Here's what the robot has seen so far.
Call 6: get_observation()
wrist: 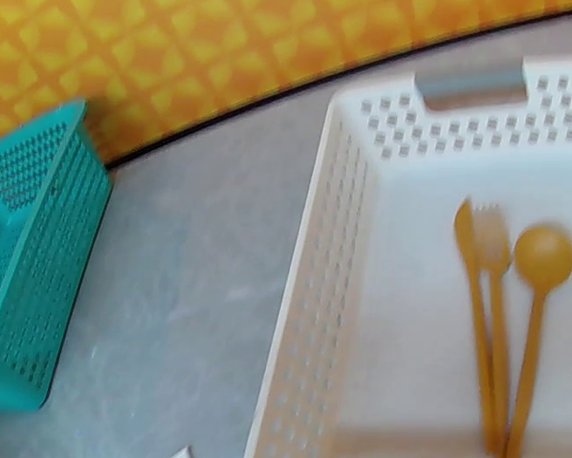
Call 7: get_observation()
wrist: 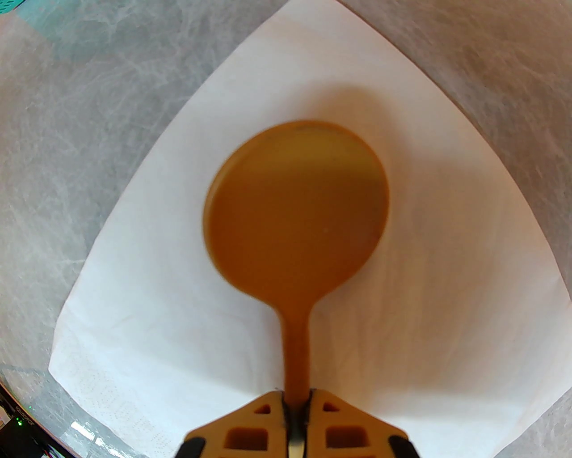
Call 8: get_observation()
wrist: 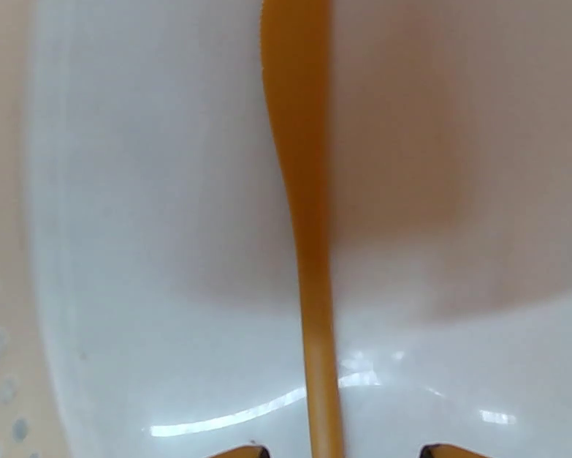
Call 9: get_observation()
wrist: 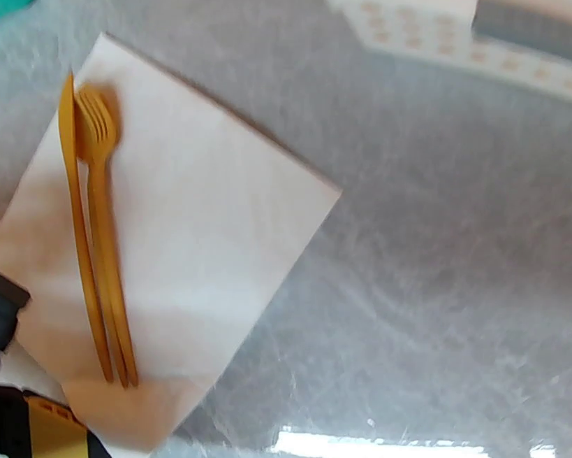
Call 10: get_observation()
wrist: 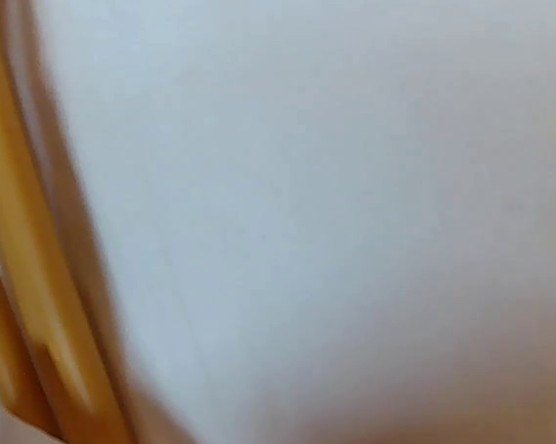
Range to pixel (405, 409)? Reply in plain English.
Estimated at 0.068m.
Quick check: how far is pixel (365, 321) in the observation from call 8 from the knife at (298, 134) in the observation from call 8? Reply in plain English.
~0.047m
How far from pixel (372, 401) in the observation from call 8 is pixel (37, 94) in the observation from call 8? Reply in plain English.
Around 0.120m, point to point.
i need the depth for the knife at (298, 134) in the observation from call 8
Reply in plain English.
Approximately 0.105m.
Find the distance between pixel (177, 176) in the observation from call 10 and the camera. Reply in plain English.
Roughly 0.081m.
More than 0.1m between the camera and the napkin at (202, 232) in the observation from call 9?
Yes
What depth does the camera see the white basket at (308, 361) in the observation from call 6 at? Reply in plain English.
Estimated at 0.341m.
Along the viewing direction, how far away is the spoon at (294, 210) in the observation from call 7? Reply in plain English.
The spoon at (294, 210) in the observation from call 7 sits about 0.073m away.
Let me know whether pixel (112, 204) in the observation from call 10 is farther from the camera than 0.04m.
Yes
